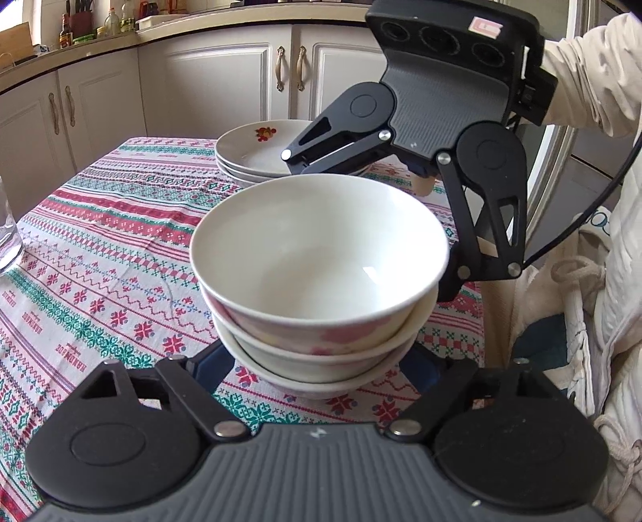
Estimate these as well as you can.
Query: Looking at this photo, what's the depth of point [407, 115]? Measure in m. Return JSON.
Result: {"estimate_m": 0.158}
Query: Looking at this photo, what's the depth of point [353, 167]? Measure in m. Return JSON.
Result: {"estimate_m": 0.181}
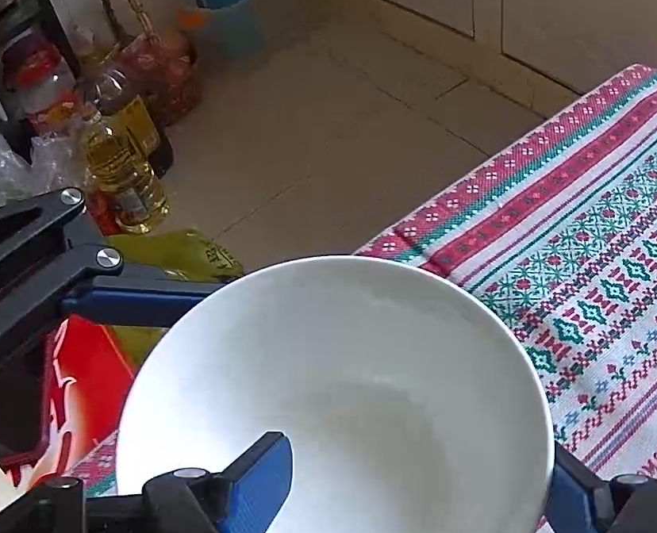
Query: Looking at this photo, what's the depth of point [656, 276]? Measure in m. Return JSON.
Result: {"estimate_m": 0.254}
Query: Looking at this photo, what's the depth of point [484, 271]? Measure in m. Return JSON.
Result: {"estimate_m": 0.276}
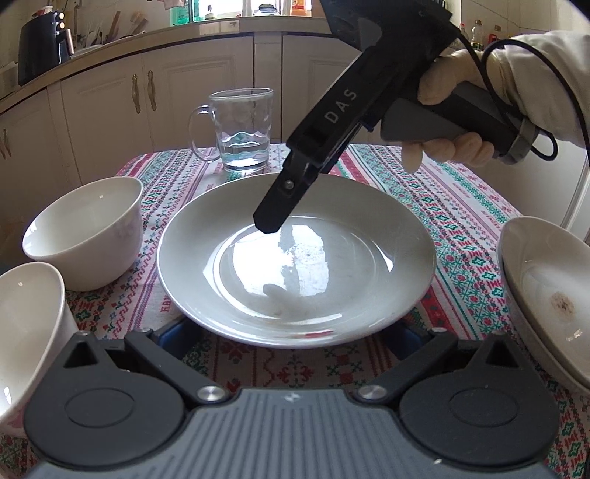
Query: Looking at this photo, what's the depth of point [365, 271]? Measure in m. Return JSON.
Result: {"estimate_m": 0.179}
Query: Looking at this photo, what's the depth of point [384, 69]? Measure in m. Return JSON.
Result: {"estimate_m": 0.108}
